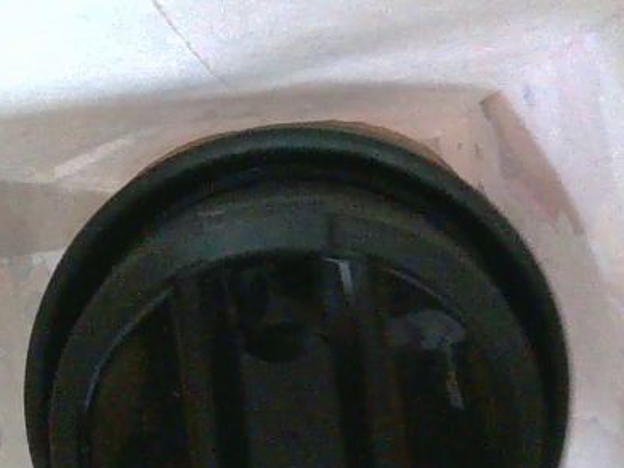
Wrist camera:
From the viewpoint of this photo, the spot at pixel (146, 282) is 3.4 in away.
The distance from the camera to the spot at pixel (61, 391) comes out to 3.5 in.
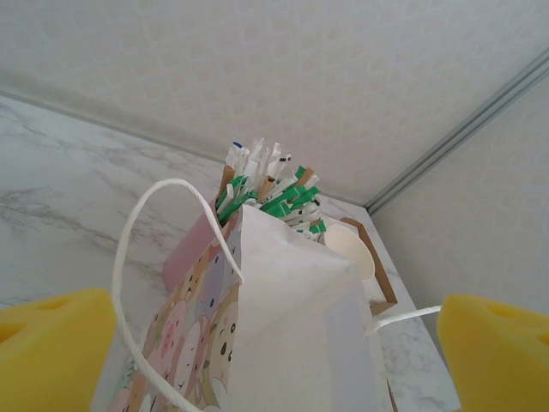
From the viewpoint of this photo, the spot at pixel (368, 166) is 36.0 in away.
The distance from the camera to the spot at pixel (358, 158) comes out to 34.5 in.
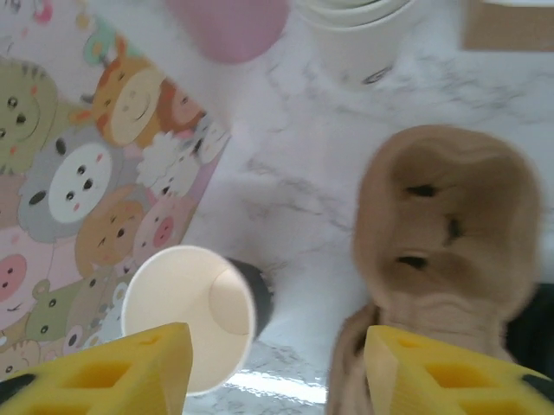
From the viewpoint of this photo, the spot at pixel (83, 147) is 7.6 in away.
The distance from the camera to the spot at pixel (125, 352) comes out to 2.9 in.
